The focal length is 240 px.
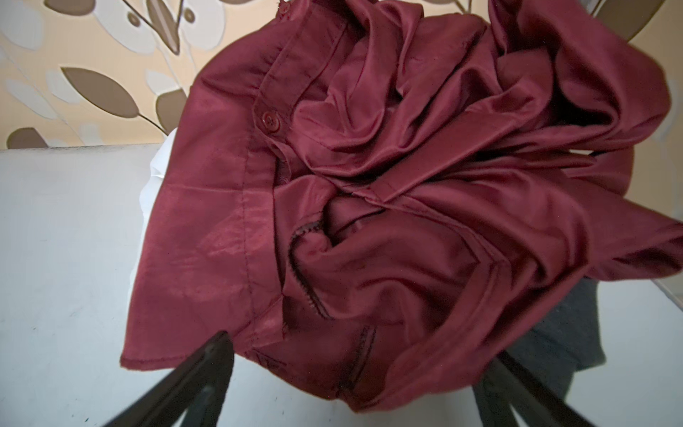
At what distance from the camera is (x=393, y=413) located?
15.2 cm

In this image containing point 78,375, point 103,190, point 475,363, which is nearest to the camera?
point 475,363

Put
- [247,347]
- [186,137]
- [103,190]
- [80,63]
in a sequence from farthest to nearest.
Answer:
[80,63], [103,190], [186,137], [247,347]

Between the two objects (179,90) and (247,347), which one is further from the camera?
(179,90)

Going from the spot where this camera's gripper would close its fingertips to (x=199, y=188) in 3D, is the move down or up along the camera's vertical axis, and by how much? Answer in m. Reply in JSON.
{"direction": "up", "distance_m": 0.060}

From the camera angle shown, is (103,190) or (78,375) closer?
(78,375)

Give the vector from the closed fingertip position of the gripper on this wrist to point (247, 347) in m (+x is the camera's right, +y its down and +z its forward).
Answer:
(-0.044, 0.008, 0.014)

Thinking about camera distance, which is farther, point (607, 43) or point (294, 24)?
point (294, 24)

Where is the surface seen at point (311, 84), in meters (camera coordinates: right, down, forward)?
(-0.020, -0.069, 0.143)

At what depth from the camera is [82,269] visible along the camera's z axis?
9.50 inches

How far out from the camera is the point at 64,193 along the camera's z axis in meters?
0.335

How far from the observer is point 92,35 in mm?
375

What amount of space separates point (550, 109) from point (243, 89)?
0.482ft

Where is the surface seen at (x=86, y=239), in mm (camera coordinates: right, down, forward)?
(-293, 33, 270)

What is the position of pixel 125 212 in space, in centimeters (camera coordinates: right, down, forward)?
(-27.6, 0.5, 30.0)

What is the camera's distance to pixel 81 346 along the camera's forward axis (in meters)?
0.189

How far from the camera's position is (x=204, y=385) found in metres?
0.071

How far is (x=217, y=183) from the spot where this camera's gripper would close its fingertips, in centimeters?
9.8

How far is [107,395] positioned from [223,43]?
426 mm

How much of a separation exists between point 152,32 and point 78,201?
25.8 cm

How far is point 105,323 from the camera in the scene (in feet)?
0.657

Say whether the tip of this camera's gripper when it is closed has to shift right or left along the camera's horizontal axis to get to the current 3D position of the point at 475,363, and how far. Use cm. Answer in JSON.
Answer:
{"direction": "right", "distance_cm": 4.4}

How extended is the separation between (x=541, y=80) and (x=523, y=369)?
9.8 centimetres

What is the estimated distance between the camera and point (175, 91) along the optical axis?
0.418 metres

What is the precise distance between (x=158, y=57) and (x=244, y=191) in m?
0.424

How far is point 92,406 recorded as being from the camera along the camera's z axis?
0.161 m

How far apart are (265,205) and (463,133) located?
0.098 meters
